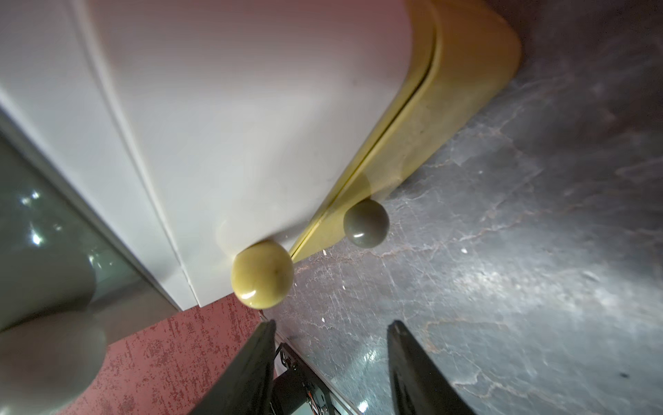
Prompt: I need to line up with the yellow knob at (x=261, y=275). How far sideways? Reply in plain English.
Response: The left/right gap between the gripper fingers and the yellow knob at (x=261, y=275) measures 0.029 m left.

Prompt: Tell me the sideways distance I'd have to cover to line up with the grey-green knob at (x=366, y=222). Reply in plain English.
Response: The sideways correction needed to align the end effector with the grey-green knob at (x=366, y=222) is 0.022 m right.

Prompt: how much further forward from the gripper tips to the yellow knob at (x=261, y=275)
Reply in plain English.
Response: Only counting the approach direction, the yellow knob at (x=261, y=275) is forward of the fingertip plane by 0.014 m.

Prompt: Looking through the wrist camera, do I go up or down to face the yellow knob at (x=261, y=275) head-on? Reply in plain English.
Response: As shown by the wrist cam, the gripper reaches the yellow knob at (x=261, y=275) in aim by moving up.

